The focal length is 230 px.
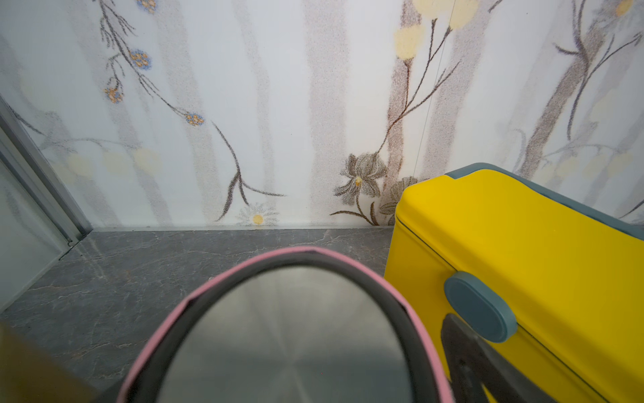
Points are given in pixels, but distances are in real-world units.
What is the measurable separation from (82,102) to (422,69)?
45.6 centimetres

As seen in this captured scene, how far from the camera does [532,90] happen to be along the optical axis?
1.068 ft

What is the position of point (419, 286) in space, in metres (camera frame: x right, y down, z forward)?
(0.090, 0.081, 0.221)

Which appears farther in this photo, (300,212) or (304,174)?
(300,212)

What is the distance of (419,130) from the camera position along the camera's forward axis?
349 millimetres

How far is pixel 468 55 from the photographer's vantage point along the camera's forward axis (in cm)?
30.0

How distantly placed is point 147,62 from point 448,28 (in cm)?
38.2

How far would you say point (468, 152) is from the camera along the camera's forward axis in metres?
0.37

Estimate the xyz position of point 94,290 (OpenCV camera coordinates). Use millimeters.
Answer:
(-287, 106, 276)

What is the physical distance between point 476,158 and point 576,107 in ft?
0.50

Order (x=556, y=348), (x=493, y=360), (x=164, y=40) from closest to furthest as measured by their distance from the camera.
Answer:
(x=493, y=360)
(x=556, y=348)
(x=164, y=40)

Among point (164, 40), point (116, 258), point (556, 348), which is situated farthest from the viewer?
point (116, 258)

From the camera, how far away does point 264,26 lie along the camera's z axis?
272 millimetres

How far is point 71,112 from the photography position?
30.3cm

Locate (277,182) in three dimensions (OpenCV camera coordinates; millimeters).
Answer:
(-84, -25, 379)

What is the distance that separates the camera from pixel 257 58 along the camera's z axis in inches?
11.35

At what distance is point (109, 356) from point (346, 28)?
422 millimetres

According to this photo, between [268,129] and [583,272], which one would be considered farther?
[268,129]

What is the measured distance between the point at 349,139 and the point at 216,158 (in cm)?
21.0

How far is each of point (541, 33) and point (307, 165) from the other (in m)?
0.35

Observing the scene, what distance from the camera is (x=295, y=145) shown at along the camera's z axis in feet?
1.15

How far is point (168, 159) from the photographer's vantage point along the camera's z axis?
0.35 m
